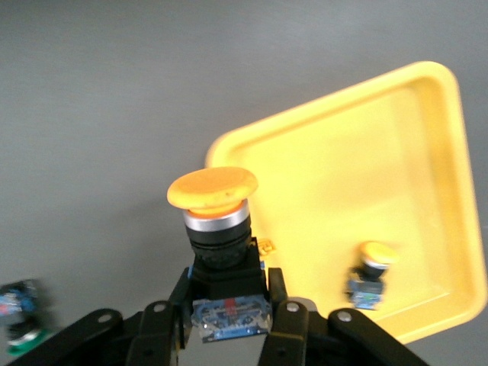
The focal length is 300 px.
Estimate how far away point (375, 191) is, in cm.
35.0
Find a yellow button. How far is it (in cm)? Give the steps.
Location: (212, 192)
Opposite edges: (167, 196), (255, 189)
Apparent size = √((255 − 167)² + (196 − 189)²) = 88 px
Actual size ≈ 3.9 cm
Depth = focal length × actual size ÷ apparent size = 300 × 3.9 ÷ 88 = 13.3 cm
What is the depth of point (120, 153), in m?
0.320
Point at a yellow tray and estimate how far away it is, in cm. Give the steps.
Location: (364, 163)
Opposite edges: (267, 256), (471, 180)
Apparent size = √((471 − 267)² + (256 − 180)²) = 218 px
Actual size ≈ 24.6 cm
Depth = focal length × actual size ÷ apparent size = 300 × 24.6 ÷ 218 = 33.9 cm
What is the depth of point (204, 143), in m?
0.323
